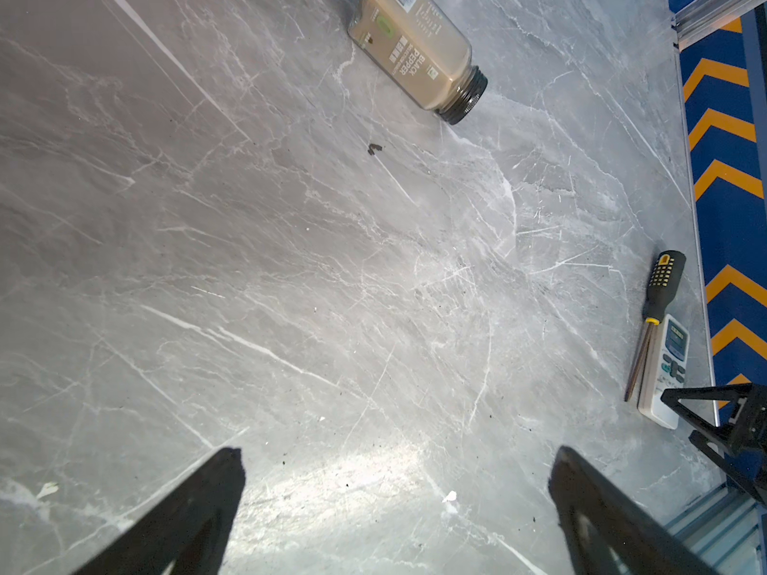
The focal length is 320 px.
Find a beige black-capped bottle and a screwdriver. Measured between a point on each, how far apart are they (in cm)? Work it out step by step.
Beige black-capped bottle: at (407, 34), depth ≈ 22.5 cm
Screwdriver: at (669, 268), depth ≈ 39.8 cm
Gap in the image plane ≈ 36.1 cm
Depth gap = 39.8 − 22.5 = 17.3 cm
Distance = √(gap in the image plane² + depth gap²) = √(36.1² + 17.3²) = 40.0 cm
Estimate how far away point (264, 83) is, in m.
0.22
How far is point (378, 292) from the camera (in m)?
0.25
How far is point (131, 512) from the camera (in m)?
0.17
